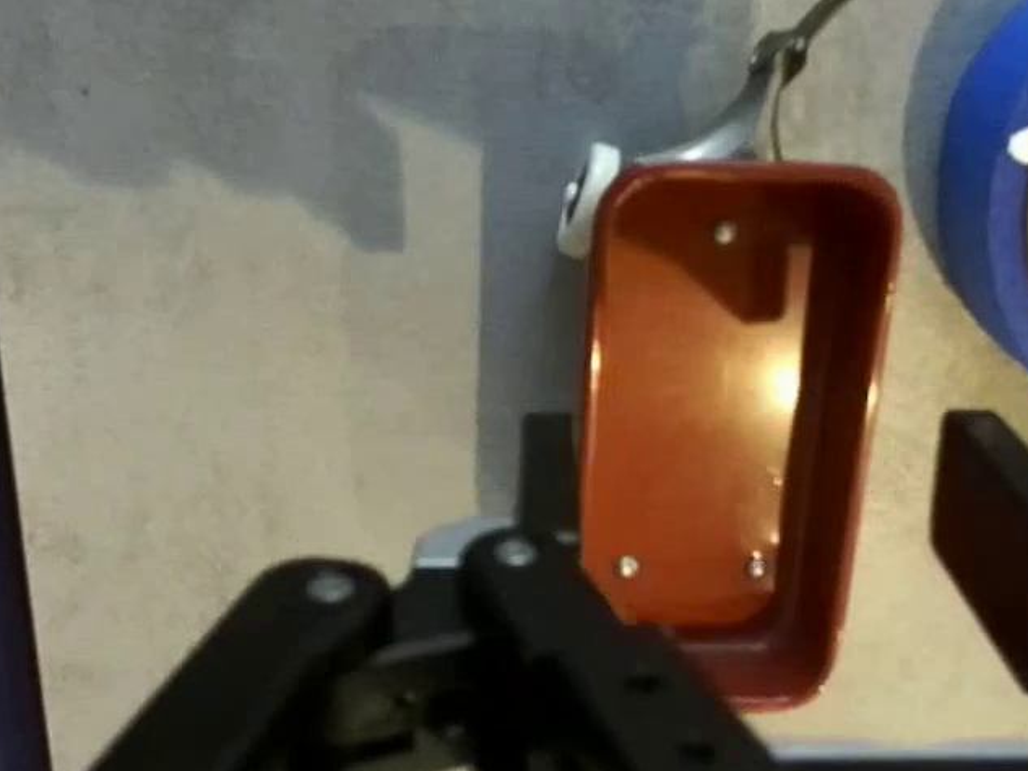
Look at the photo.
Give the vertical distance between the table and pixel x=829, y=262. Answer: 0.019 m
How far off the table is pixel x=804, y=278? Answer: 0.018 m
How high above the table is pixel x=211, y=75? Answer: 0.000 m
